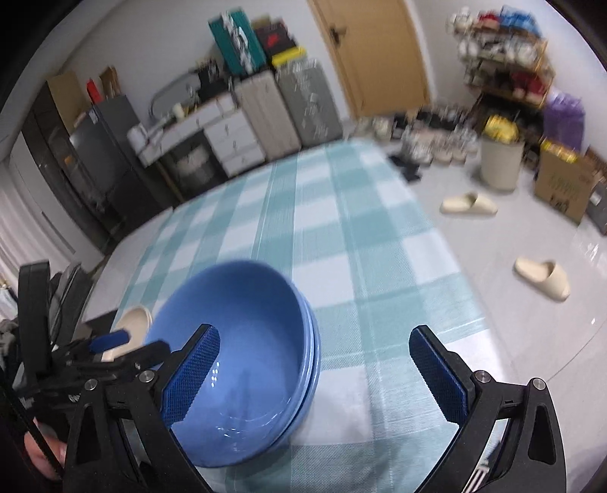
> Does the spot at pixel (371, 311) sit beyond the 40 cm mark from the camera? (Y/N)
N
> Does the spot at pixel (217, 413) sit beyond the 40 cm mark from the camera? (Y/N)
N
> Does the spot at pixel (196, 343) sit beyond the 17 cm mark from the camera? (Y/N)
N
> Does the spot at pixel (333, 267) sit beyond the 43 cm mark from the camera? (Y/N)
N
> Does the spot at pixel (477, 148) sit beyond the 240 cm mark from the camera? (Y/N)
N
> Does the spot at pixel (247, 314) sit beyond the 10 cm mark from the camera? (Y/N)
Y
